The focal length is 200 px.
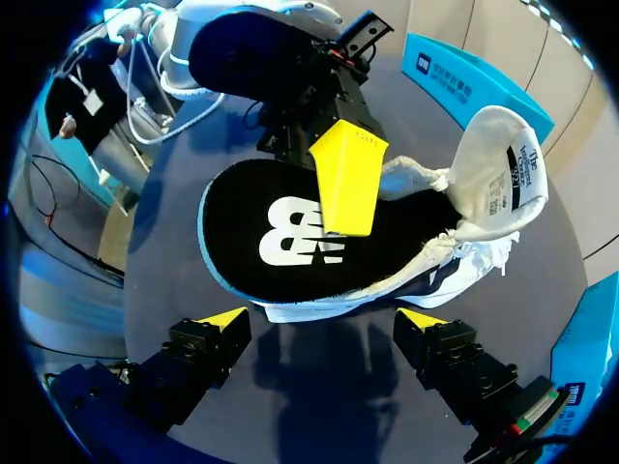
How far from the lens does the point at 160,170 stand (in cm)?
27.5

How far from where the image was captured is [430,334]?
0.067m

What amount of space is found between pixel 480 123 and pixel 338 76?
0.263 ft

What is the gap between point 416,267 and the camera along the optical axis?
3.68 inches

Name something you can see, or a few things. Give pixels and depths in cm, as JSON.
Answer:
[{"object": "insole", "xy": [280, 243], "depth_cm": 7.1}]

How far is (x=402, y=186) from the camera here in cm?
11.9

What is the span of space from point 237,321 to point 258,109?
380 millimetres

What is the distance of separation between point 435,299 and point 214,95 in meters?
0.628

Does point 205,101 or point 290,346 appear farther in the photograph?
point 205,101

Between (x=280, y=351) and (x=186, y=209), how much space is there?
8.68 inches

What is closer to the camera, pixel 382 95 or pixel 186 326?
pixel 186 326

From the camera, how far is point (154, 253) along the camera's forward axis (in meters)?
0.210

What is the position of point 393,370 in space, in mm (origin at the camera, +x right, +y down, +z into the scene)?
(68, 128, 158)

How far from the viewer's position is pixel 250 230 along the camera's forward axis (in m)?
0.066

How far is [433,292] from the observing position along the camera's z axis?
5.89 inches

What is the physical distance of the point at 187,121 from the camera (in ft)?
1.108

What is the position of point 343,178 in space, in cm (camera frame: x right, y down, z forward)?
(0.8, -2.2, 7.3)

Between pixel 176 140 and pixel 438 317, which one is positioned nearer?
pixel 438 317
